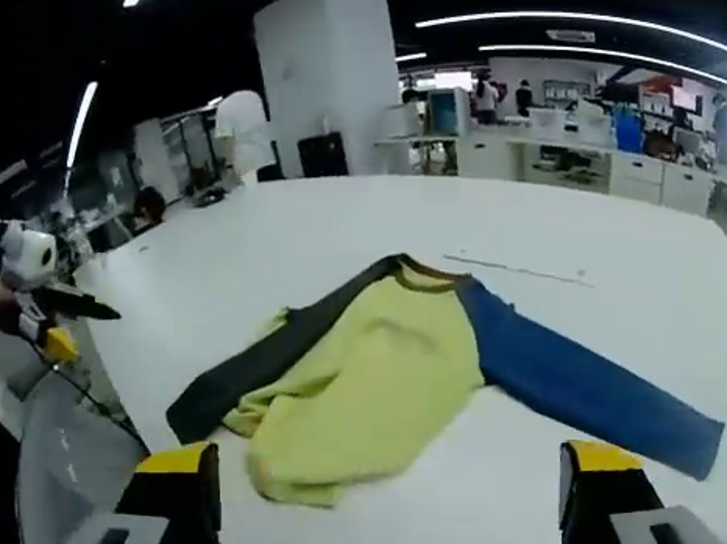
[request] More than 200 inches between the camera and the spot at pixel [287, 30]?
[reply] no
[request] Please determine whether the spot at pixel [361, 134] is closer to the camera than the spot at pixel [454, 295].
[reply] no
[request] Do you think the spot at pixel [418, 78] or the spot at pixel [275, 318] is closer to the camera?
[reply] Closer: the spot at pixel [275, 318]
